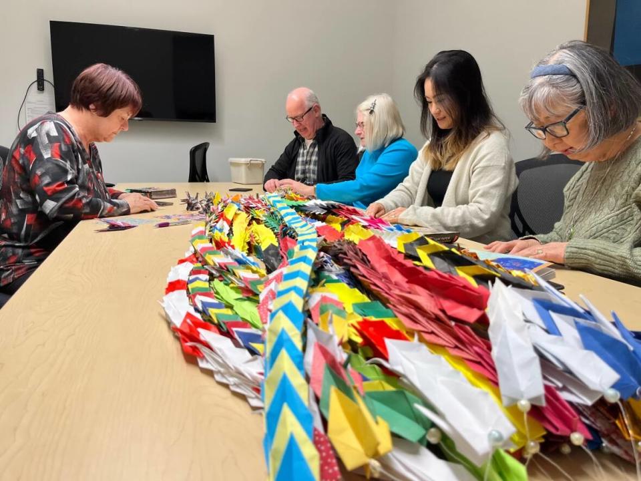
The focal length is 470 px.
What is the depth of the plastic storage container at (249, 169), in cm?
389.1
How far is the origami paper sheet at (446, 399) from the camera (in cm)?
40.2
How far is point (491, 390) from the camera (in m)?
0.407
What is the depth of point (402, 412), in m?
0.417
